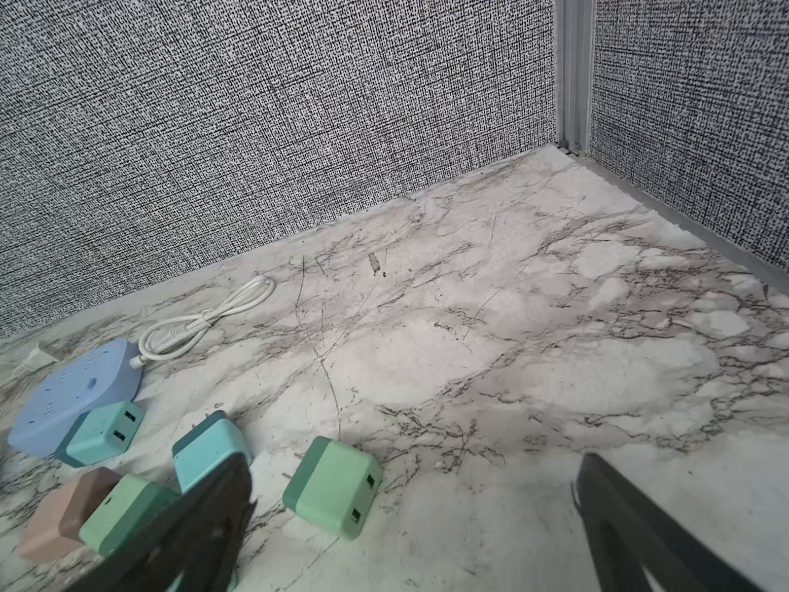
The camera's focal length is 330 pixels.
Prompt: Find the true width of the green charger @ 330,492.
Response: 5.0 cm.

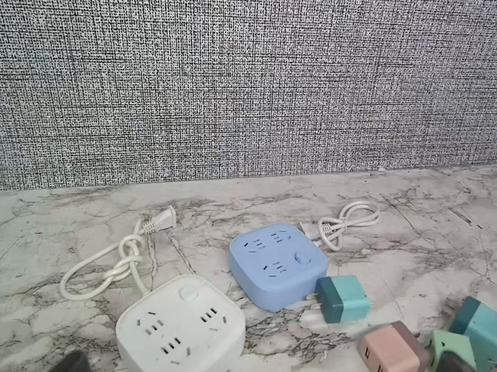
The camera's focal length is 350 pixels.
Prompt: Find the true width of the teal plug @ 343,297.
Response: 4.8 cm.

